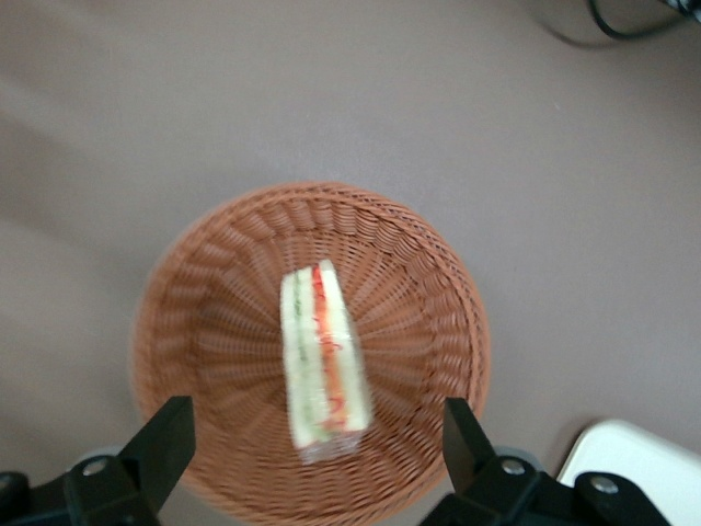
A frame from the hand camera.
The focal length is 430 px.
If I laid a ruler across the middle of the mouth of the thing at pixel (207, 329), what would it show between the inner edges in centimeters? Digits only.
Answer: 26.6
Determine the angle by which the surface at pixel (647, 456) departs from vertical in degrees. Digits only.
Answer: 90
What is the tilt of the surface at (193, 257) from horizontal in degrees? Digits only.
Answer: 56
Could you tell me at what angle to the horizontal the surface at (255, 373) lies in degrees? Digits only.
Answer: 1
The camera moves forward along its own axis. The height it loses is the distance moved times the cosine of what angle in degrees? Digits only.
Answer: 3
